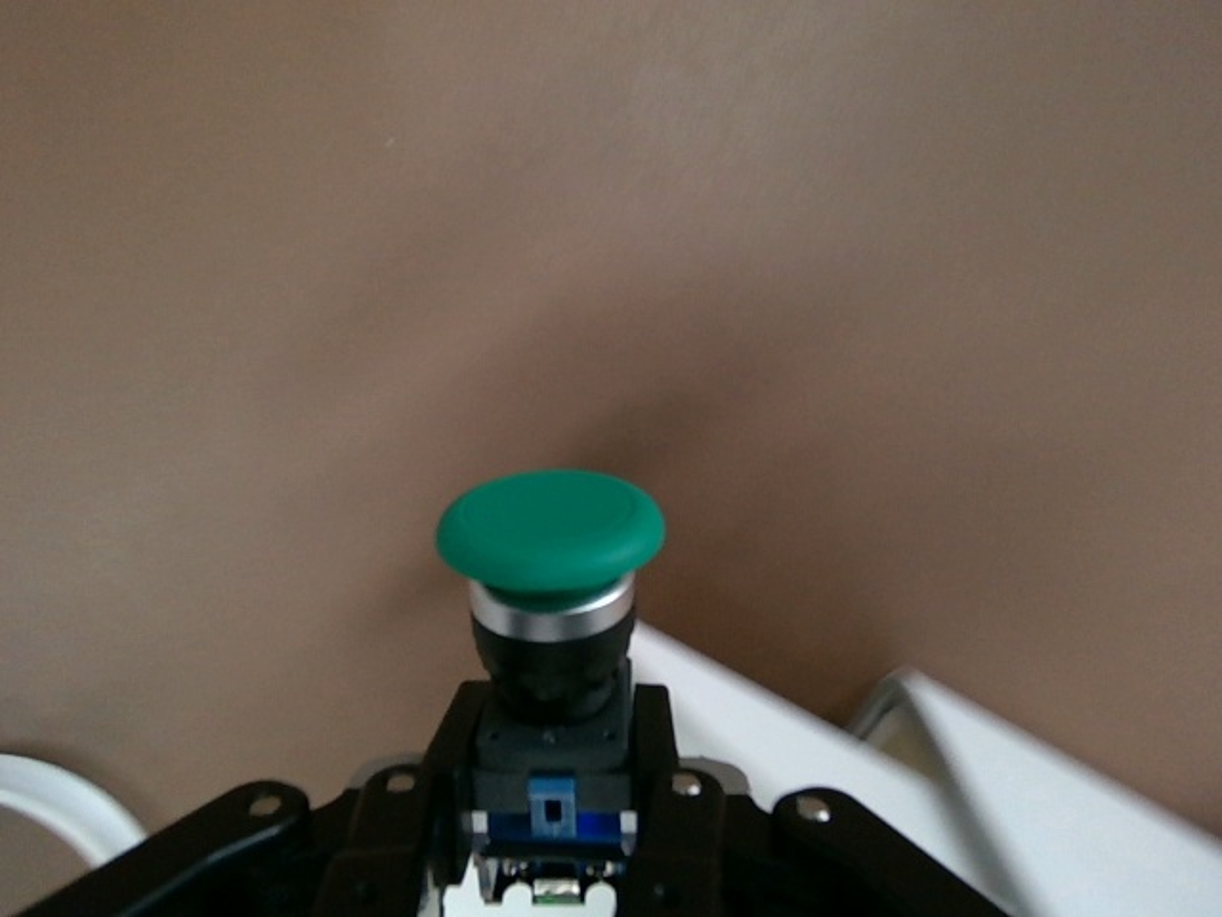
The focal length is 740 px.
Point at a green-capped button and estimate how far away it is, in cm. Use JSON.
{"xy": [537, 533], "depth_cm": 12.4}
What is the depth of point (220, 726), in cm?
40.5
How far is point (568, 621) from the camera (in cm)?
12.1
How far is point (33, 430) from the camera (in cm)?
35.9
